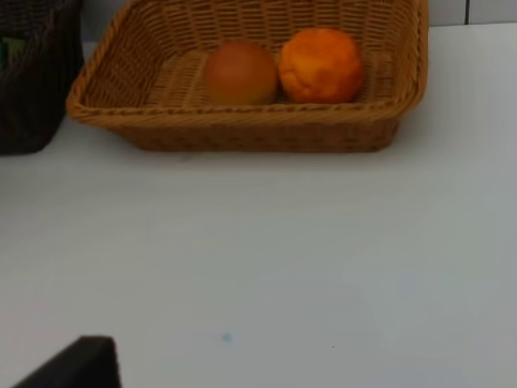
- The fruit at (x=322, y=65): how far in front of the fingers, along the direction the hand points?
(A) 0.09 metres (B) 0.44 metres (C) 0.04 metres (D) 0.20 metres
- B
